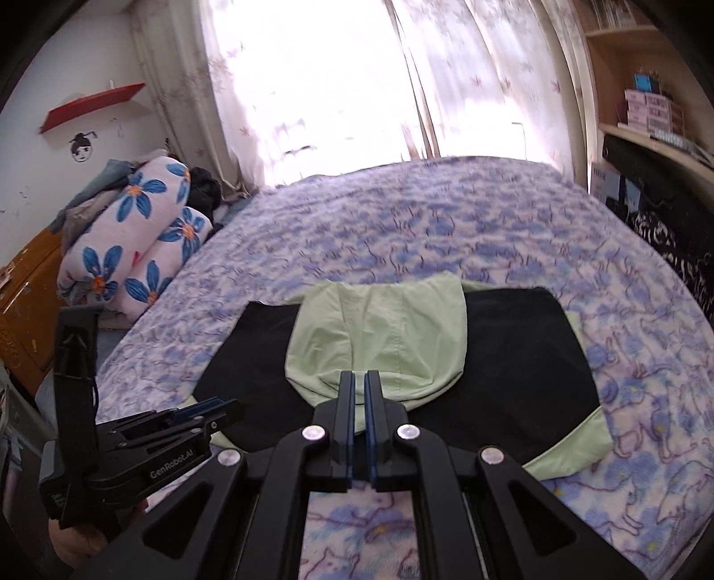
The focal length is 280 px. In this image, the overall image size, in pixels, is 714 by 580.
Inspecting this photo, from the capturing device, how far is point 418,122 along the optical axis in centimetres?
106.8

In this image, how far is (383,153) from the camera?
124.8 centimetres

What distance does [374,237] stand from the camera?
0.646 metres

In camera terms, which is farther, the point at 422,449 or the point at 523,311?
the point at 523,311

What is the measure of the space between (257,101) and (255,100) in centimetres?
1.2

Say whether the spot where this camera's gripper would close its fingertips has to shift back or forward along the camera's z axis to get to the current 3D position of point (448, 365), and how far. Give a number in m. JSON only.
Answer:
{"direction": "forward", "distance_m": 0.168}

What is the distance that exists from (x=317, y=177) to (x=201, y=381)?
1.245 m

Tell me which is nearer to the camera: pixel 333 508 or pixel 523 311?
pixel 333 508

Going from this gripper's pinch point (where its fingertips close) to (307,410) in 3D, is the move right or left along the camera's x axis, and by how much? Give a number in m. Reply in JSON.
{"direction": "left", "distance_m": 0.063}

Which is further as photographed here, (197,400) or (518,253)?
(518,253)

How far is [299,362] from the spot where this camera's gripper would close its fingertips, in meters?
0.258

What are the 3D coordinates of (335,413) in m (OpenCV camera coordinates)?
(-0.008, 0.038, 0.092)

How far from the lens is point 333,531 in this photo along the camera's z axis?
19.9 centimetres

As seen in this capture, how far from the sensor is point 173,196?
0.772 metres

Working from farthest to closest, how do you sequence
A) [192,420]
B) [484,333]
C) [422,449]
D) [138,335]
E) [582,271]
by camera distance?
[138,335]
[582,271]
[484,333]
[192,420]
[422,449]

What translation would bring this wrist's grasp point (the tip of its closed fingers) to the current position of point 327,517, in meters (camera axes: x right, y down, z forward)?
(-0.032, 0.175, 0.084)

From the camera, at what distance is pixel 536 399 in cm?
24.1

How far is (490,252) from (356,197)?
545mm

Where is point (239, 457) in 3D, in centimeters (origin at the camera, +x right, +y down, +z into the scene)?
(-3.4, 4.3, 6.4)

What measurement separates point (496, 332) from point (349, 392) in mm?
295

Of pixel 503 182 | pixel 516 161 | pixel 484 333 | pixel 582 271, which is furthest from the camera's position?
pixel 516 161

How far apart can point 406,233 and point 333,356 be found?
0.389 m

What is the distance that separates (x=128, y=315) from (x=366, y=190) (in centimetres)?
91.4

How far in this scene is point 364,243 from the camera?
635mm

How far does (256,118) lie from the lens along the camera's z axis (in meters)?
1.144

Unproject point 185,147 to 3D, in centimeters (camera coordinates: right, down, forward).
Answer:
(-101.3, -94.0, 116.4)

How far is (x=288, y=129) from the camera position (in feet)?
3.983
